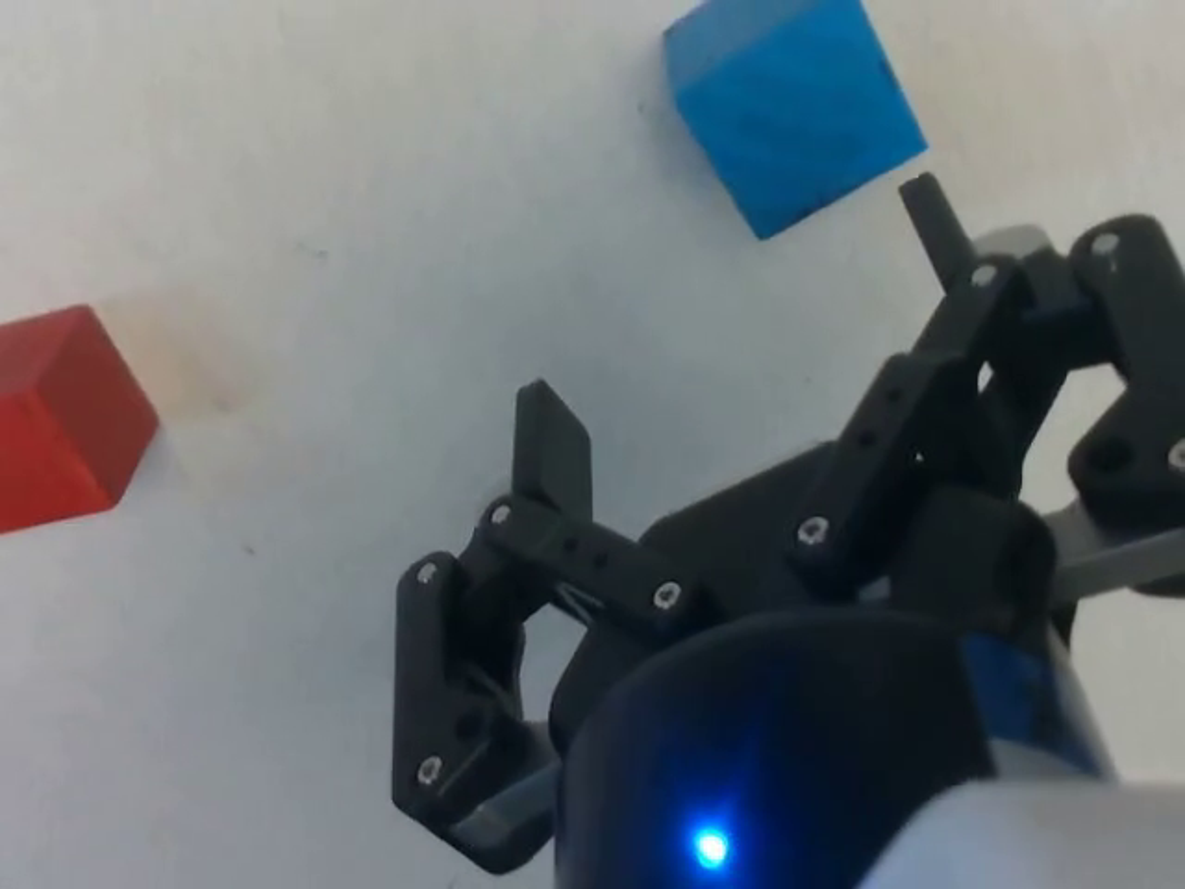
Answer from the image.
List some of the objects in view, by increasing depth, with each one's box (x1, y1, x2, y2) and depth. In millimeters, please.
blue cube: [665, 0, 926, 239]; 282 mm
red cube: [0, 306, 157, 532]; 355 mm

